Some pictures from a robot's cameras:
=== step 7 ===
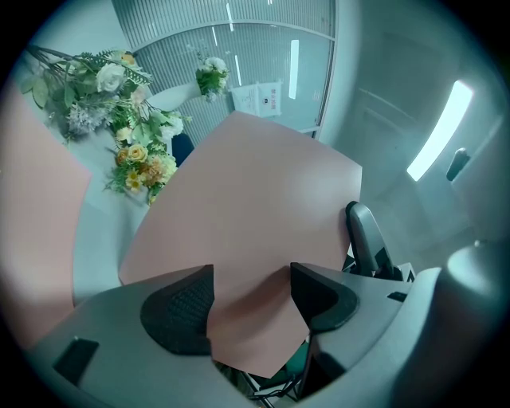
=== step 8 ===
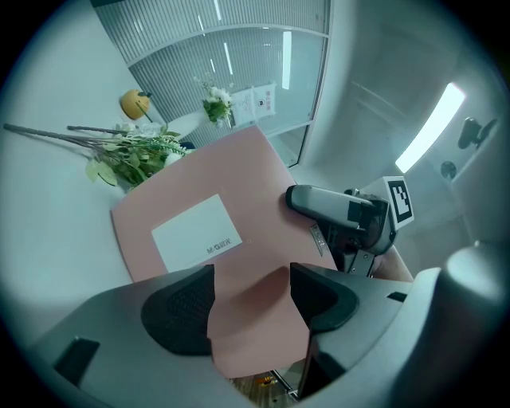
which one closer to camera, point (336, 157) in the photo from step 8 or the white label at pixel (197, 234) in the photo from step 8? the white label at pixel (197, 234) in the photo from step 8
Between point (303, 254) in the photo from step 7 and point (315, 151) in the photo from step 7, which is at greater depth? point (315, 151) in the photo from step 7
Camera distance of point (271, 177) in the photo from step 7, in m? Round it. about 0.11 metres
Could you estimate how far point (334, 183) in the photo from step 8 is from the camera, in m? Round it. about 2.25 metres
